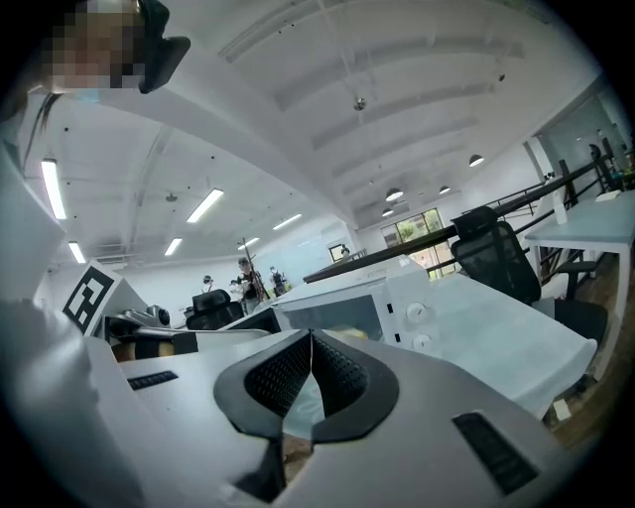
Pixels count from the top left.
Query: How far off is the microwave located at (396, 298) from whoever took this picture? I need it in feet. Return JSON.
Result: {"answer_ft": 0.9}
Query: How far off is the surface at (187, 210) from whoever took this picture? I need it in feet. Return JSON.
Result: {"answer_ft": 9.9}
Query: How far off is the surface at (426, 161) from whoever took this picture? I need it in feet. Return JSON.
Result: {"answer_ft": 12.4}
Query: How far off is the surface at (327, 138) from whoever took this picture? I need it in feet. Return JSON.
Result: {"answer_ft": 8.8}
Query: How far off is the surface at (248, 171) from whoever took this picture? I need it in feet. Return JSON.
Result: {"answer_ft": 9.6}
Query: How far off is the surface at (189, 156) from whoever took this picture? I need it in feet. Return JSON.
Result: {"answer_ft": 6.2}
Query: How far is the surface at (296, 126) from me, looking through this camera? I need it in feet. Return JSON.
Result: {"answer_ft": 7.3}
